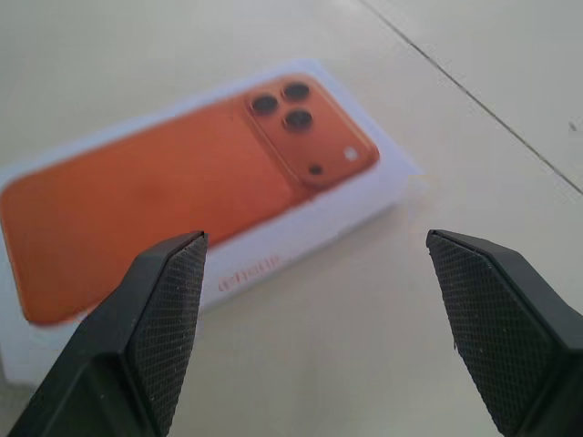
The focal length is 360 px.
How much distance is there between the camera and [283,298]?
0.16 m

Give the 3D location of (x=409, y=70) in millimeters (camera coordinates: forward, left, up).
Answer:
(253, -87, 105)

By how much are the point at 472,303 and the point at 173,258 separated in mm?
66

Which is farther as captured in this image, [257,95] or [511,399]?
[257,95]

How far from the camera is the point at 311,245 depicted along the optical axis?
0.17 m

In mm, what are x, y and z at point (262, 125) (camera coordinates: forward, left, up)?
(194, 13, 50)

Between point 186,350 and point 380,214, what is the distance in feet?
0.43

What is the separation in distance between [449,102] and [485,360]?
20.6cm

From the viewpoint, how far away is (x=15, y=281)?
0.15 metres

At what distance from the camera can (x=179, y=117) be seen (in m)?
0.20

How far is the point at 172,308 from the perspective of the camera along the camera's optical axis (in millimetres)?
73

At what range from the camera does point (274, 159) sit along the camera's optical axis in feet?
0.60

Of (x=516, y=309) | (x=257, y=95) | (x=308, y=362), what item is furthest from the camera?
(x=257, y=95)

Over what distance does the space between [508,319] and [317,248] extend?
111mm

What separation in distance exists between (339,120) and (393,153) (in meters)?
0.04

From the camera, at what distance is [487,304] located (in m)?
0.07

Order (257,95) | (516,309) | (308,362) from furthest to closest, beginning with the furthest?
(257,95), (308,362), (516,309)

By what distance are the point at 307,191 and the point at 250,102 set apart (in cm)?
6.6

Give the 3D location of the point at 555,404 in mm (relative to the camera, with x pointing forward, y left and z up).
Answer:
(58, -43, -30)

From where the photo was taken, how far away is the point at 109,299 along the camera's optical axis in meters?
0.07

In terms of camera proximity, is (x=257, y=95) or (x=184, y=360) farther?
(x=257, y=95)

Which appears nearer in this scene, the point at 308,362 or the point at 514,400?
the point at 514,400

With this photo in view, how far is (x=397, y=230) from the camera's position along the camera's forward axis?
0.593 ft
